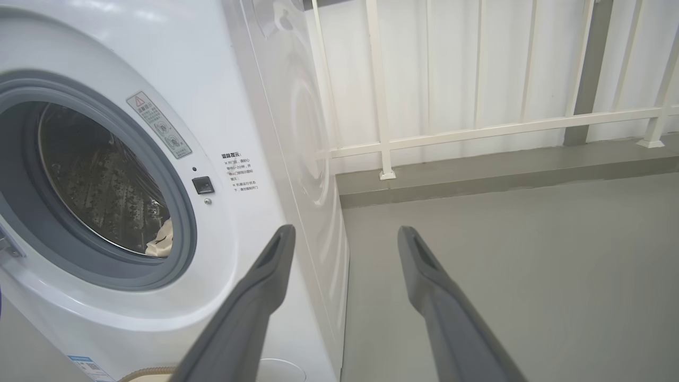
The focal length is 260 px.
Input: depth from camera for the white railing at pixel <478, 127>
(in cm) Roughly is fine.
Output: ~120 cm.
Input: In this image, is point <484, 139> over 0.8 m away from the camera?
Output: Yes.
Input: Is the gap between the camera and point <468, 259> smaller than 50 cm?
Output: No.
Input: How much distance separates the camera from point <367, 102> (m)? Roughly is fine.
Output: ~1.23 m.
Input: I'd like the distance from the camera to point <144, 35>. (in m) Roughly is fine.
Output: ~0.24 m.
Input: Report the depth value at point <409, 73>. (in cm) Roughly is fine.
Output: ~116 cm.
